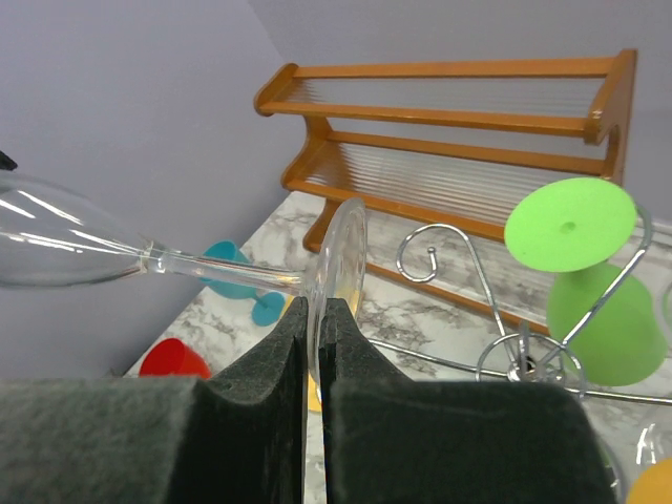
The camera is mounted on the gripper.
[INFO] viewer distance to the spot at <257, 200> (mm): 989
[INFO] depth to the spot at <143, 57> (mm): 734
[INFO] the spot at <500, 238> distance from viewpoint (mm): 489
[INFO] range to the spot at <131, 130> (mm): 761
[INFO] estimated depth of the spot at <197, 239> (mm): 922
[INFO] closer to viewer the spot at <412, 356> vs the spot at <532, 249>: spot at <532, 249>
[INFO] point-to-point distance the spot at <197, 239>–the spot at <412, 356> (mm): 554
